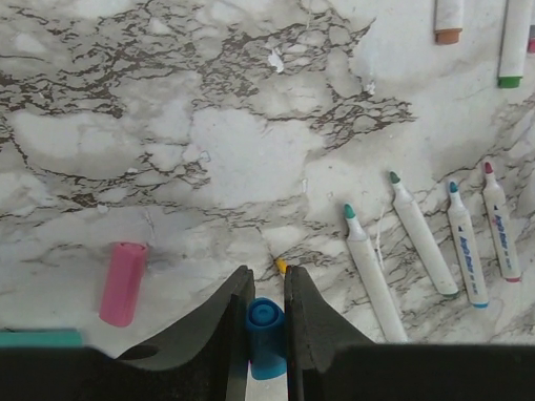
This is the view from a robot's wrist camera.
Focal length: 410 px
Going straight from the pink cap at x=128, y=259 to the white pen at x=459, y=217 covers 20 cm.
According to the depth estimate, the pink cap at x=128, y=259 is 15 cm from the camera.
